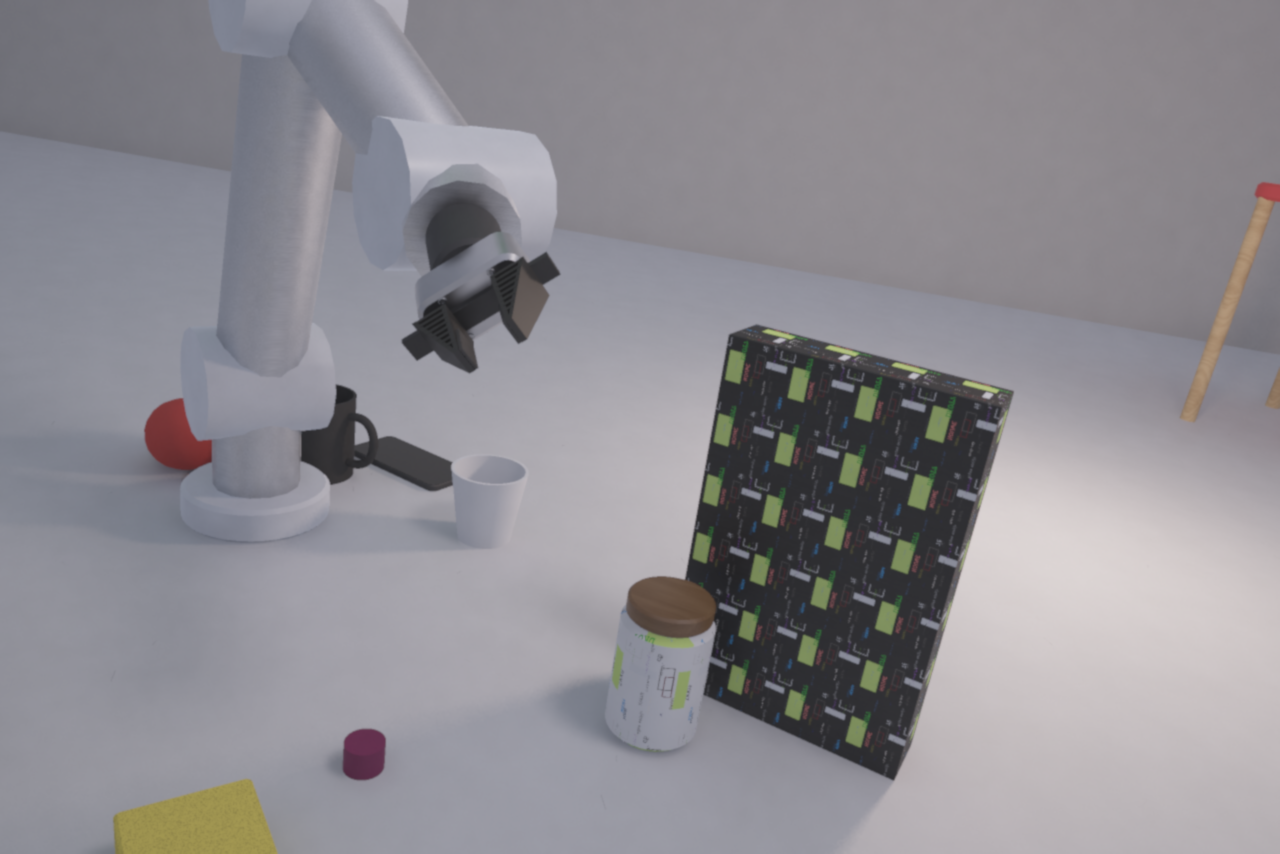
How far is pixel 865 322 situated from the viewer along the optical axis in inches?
91.06

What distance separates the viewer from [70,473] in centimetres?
98.1

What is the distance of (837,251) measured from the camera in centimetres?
287.9

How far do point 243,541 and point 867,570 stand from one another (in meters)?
0.58

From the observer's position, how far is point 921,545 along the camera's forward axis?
65.4 centimetres

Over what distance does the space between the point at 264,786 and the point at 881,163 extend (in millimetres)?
2574

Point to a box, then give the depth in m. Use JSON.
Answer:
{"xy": [837, 535], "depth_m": 0.683}

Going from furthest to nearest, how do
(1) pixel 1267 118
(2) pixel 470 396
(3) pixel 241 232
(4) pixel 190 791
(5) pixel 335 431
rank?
(1) pixel 1267 118 → (2) pixel 470 396 → (5) pixel 335 431 → (3) pixel 241 232 → (4) pixel 190 791

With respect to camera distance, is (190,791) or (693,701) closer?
(190,791)

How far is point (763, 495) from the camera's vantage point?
0.70 m

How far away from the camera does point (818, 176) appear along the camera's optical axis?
2.82 meters

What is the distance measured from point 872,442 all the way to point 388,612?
44.4 centimetres

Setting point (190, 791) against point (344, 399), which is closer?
point (190, 791)

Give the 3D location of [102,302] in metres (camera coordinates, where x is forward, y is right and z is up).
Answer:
(1.564, -0.893, 0.207)

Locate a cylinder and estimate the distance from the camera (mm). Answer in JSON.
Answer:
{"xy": [364, 754], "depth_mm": 625}

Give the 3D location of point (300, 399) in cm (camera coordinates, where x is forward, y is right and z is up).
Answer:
(88.9, -32.1, 2.6)

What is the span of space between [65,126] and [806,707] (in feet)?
11.51

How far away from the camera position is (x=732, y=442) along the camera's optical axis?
0.71 meters

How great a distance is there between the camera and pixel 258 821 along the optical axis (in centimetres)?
54.2
